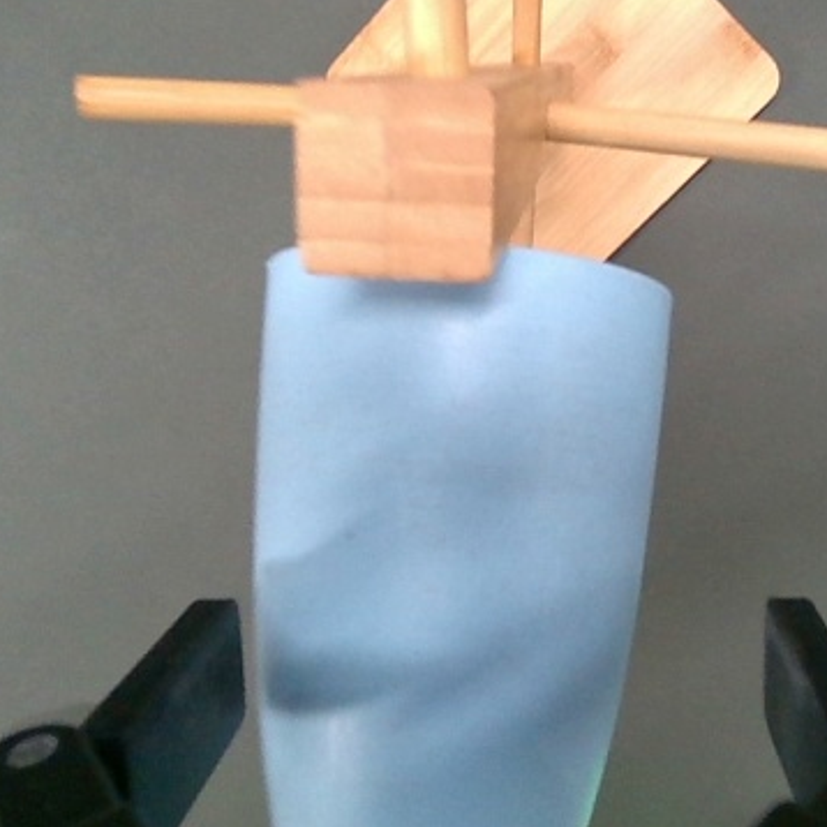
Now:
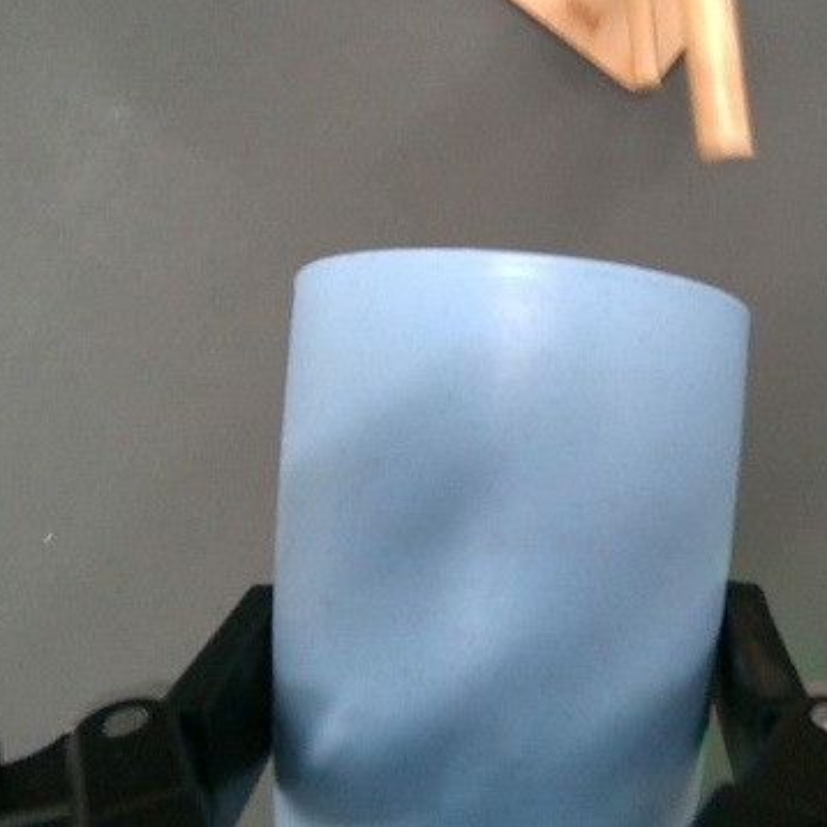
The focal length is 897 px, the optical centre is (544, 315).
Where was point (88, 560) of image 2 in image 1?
out of view
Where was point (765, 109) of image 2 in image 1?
[680, 334]
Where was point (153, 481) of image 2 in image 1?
out of view
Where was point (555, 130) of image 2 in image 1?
hidden
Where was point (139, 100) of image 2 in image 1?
[32, 223]
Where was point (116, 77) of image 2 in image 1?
[11, 197]
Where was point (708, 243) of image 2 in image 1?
hidden
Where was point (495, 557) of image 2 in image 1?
moved
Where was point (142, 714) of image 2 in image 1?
on the gripper
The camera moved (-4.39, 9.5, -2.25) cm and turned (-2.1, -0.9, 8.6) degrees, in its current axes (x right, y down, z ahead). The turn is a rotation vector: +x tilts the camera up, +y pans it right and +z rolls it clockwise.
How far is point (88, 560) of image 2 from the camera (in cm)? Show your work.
In image 1: out of view, so can't triangulate
Depth ≈ 59.1 cm
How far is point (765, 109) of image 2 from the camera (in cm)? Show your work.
In image 1: (680, 334)
Lens distortion: small
With the camera's turn undone = (680, 334) rotated by (2.1, 0.9, -8.6) degrees = (693, 280)
Disparity in y = 280 - 109 = 171 px
Pixels from centre = 280 - 315 = -35 px
Depth = (focal length × move down - pixels from centre × move ahead) / disparity = (897 × 9.5 - (-35) × (-2.25)) / 171 = (8521.5 - 78.75) / 171 = 8442.75 / 171 = 49.4 cm
